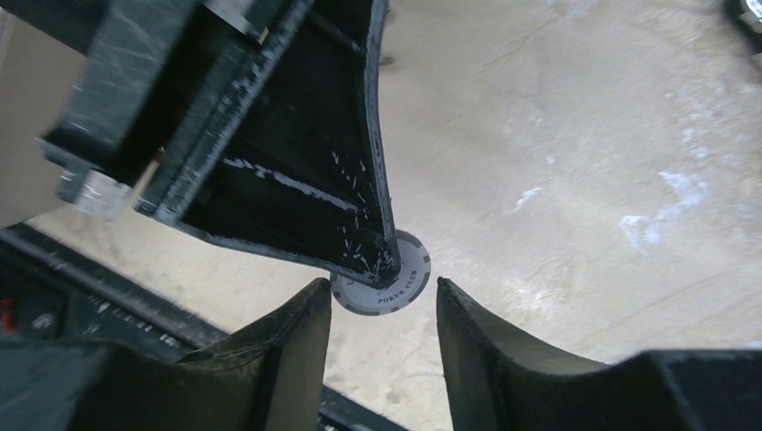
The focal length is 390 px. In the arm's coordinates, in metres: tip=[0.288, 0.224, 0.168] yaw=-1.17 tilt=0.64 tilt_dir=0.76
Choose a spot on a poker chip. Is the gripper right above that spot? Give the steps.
Poker chip: pixel (392, 291)
Spot straight below the gripper: (437, 213)
Offset right in the image ≈ 0.003 m
Offset up in the image ≈ -0.001 m
Image right, in the arm's axes = (cos(yaw), sin(yaw)) = (cos(-1.17), sin(-1.17)) = (0.390, -0.921)
Image up, in the arm's axes = (-sin(yaw), cos(yaw)) = (0.921, 0.390)
Move = offset right * image right + offset up * image up = 0.003 * (0.390, -0.921) + (-0.001) * (0.921, 0.390) = (0.000, -0.003) m
Target = tip + move = (0.288, 0.224) + (0.000, -0.003) = (0.288, 0.221) m
Length of the move = sqrt(0.000^2 + (-0.003)^2) = 0.003 m
Lined up (within 0.02 m)? 0.003 < 0.02, so yes
